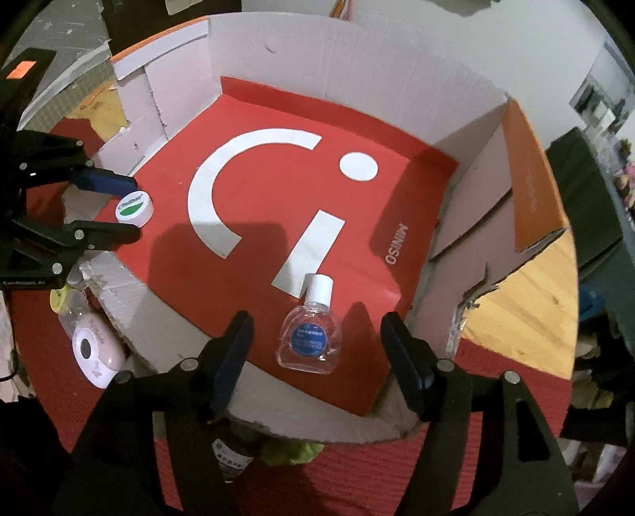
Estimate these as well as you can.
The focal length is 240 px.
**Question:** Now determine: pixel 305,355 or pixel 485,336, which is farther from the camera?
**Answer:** pixel 485,336

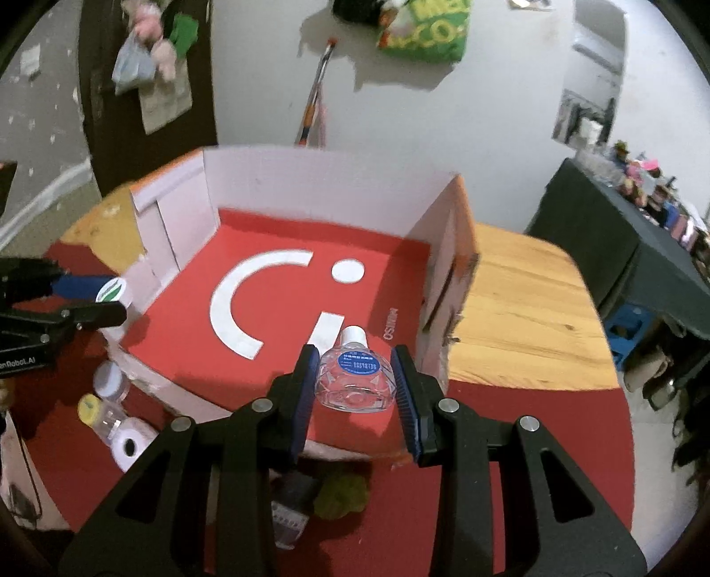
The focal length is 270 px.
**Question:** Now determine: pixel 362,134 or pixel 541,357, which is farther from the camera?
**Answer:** pixel 362,134

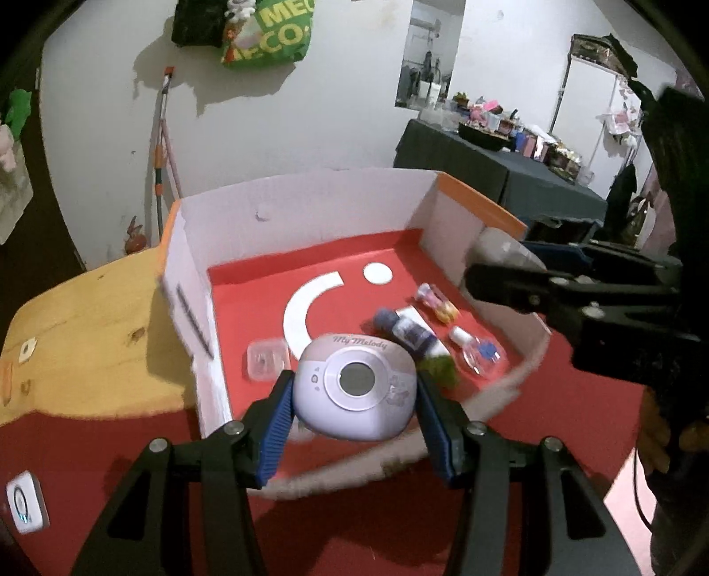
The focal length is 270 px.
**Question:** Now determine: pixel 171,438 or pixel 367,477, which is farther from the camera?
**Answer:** pixel 171,438

